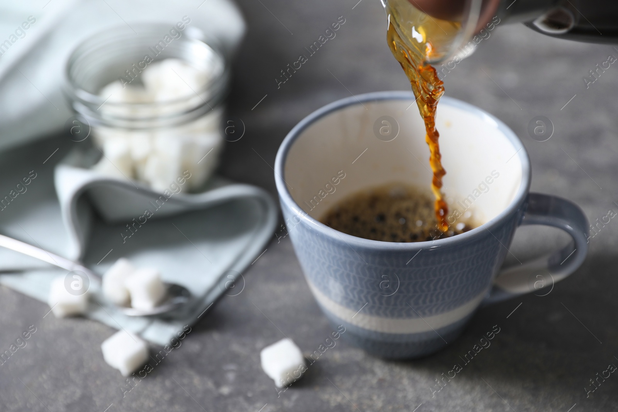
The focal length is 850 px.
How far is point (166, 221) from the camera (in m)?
0.389
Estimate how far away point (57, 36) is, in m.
0.422
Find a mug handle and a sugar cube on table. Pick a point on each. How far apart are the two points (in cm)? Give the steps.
Mug handle: at (550, 260), depth ≈ 32.0 cm
Sugar cube on table: at (282, 362), depth ≈ 31.6 cm
Gap in the image plane ≈ 10.8 cm
Depth gap = 32.0 − 31.6 = 0.4 cm
Total distance = √(gap in the image plane² + depth gap²) = √(10.8² + 0.4²) = 10.8 cm
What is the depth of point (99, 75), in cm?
42.6
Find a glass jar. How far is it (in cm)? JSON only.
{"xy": [155, 112], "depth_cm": 39.2}
